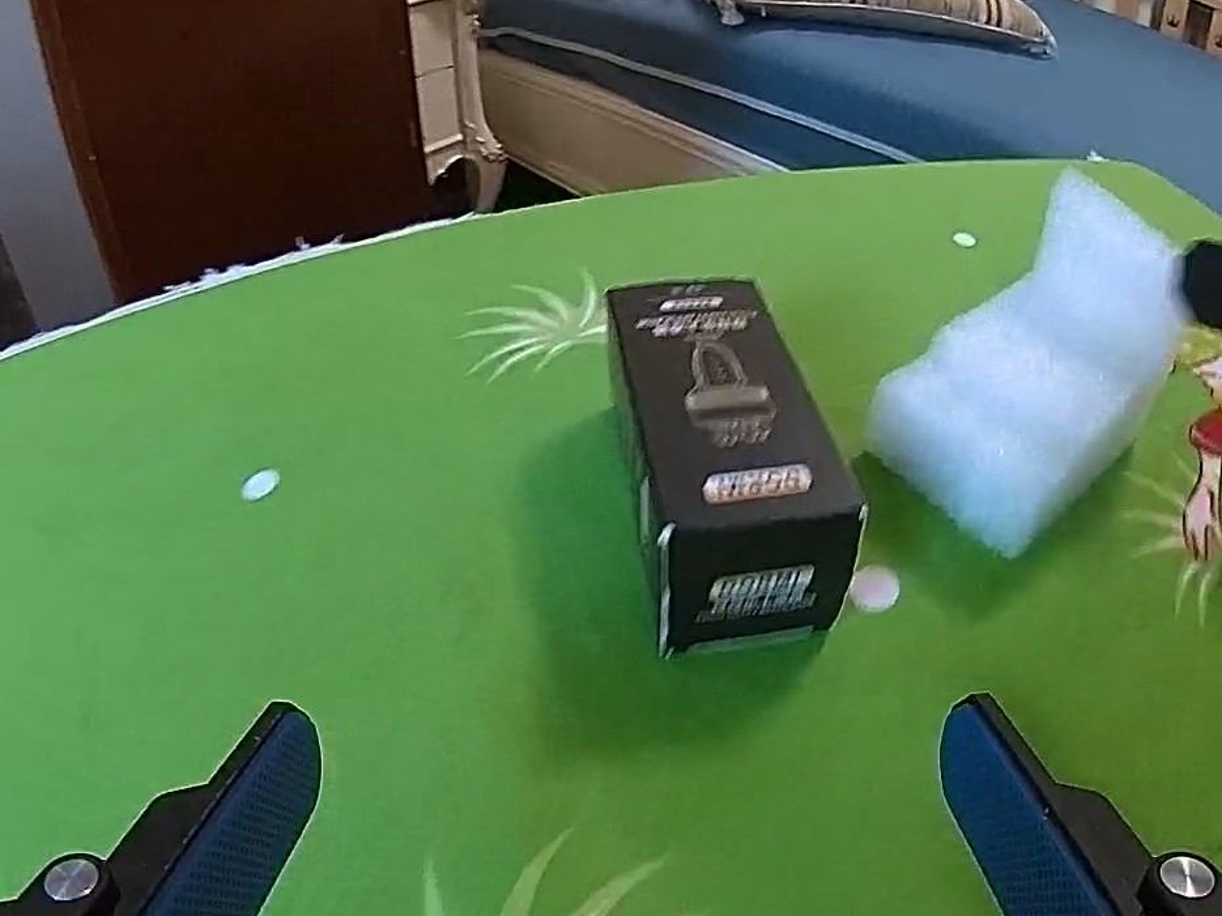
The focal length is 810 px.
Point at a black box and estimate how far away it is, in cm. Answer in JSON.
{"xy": [728, 468], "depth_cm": 15.4}
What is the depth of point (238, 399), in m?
0.23
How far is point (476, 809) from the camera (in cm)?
14.6
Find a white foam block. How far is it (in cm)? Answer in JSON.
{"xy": [1022, 376], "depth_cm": 18.5}
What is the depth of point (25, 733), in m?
0.15
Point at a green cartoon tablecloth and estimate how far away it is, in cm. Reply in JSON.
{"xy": [238, 677], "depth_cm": 16.5}
